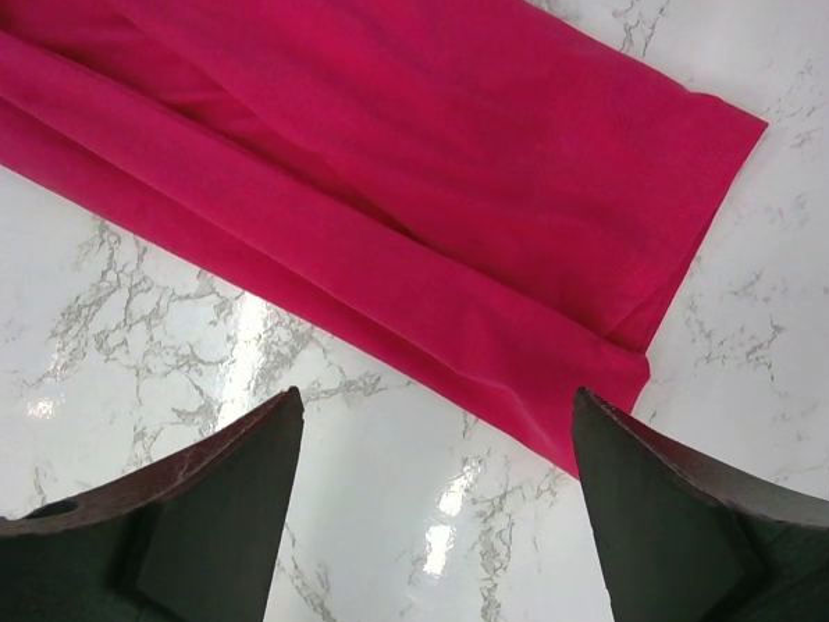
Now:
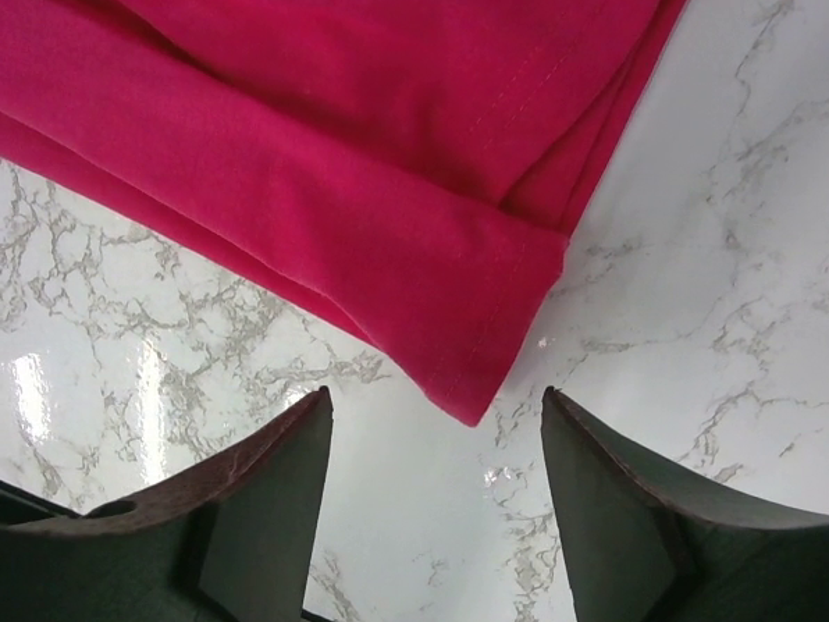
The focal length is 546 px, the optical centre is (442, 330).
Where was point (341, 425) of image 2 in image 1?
[344, 435]
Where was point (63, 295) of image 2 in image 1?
[123, 344]
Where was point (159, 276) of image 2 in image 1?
[212, 323]
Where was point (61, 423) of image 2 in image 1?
[85, 463]
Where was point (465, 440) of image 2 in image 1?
[440, 436]
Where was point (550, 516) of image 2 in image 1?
[505, 496]
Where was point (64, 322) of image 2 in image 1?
[117, 366]
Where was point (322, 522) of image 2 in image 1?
[318, 533]
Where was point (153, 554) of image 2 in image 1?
on the gripper
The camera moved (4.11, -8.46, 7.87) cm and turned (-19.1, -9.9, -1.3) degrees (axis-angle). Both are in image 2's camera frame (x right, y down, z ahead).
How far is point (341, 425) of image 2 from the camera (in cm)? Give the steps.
Match in image 1: (344, 435)
Lens distortion: small
Corrected for the turn = (344, 435) rotated by (19.1, 9.9, 1.3) degrees = (440, 249)
Shift in y = 249 - 425 = -176 px
Pixels from centre = 249 - 330 = -81 px
Depth = (focal length * move down - pixels from centre * move ahead) / shift = (546 * (-8.46) - (-81) * 7.87) / (-176) = (-4619.16 - (-637.47)) / (-176) = -3981.69 / (-176) = 22.6 cm
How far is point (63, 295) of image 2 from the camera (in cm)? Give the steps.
Match in image 1: (123, 344)
Lens distortion: small
Corrected for the turn = (123, 344) rotated by (19.1, 9.9, 1.3) degrees = (230, 156)
Shift in x = 230 - 63 = 167 px
Pixels from centre = 230 - 442 = -212 px
Depth = (focal length * move right - pixels from centre * move ahead) / shift = (546 * 4.11 - (-212) * 7.87) / 167 = (2244.06 - (-1668.44)) / 167 = 3912.5 / 167 = 23.4 cm
